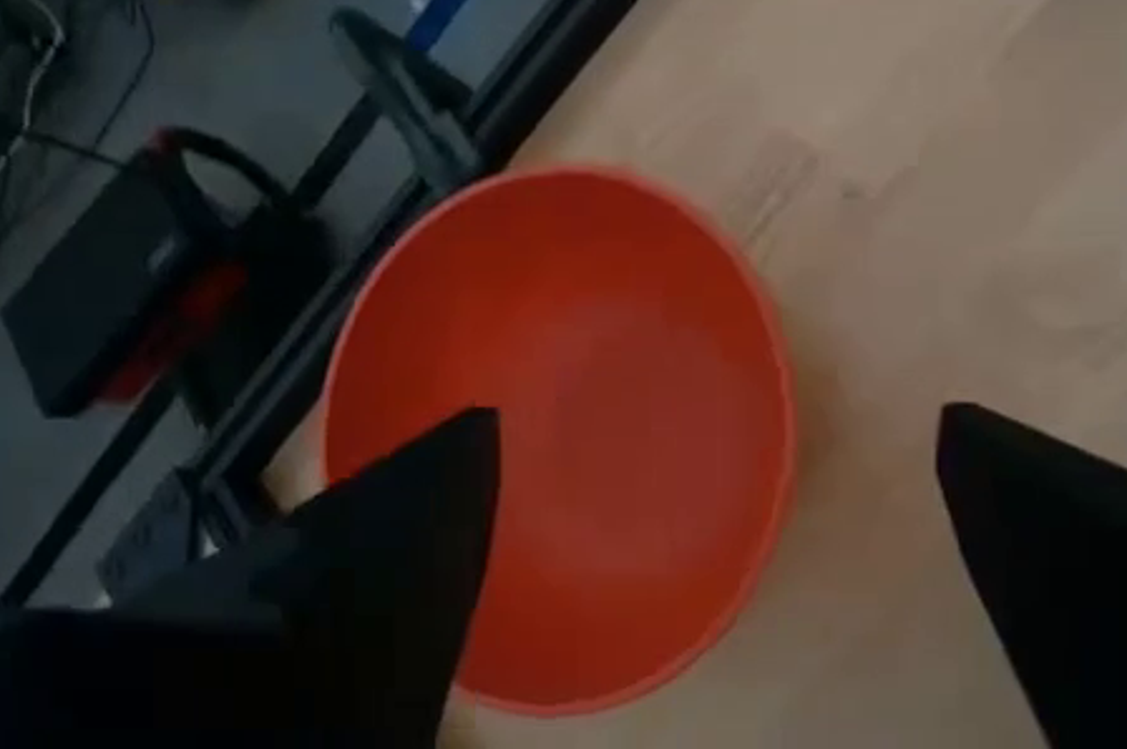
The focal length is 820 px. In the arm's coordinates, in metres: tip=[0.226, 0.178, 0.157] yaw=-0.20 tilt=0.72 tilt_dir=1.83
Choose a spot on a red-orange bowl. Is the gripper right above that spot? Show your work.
Red-orange bowl: at (564, 436)
Spot straight below the gripper: (864, 502)
Offset right in the image ~ -0.104 m
Offset up in the image ~ 0.026 m
Image right, in the arm's axes = (cos(yaw), sin(yaw)) = (cos(-0.20), sin(-0.20)) = (0.980, -0.199)
Image up, in the arm's axes = (-sin(yaw), cos(yaw)) = (0.199, 0.980)
Move = offset right * image right + offset up * image up = -0.104 * (0.980, -0.199) + 0.026 * (0.199, 0.980) = (-0.097, 0.046) m
New position = tip + move = (0.226, 0.178) + (-0.097, 0.046) = (0.129, 0.224) m
Distance to move = sqrt((-0.097)**2 + 0.046**2) = 0.107 m
Lined up (within 0.02 m)? 0.107 >= 0.02, so no
